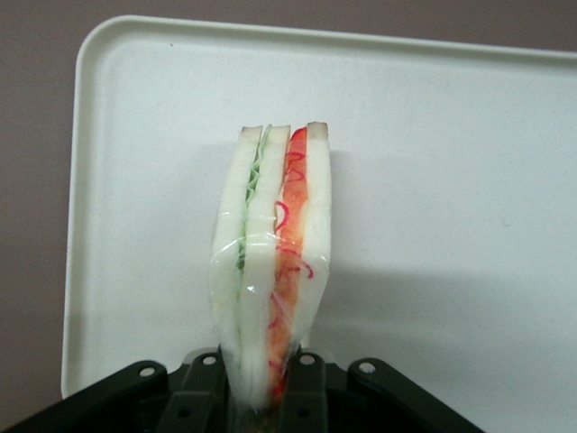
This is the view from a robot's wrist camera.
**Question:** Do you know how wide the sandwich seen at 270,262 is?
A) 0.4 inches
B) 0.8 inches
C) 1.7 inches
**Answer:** C) 1.7 inches

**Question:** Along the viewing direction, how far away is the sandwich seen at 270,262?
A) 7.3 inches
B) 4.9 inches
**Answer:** B) 4.9 inches

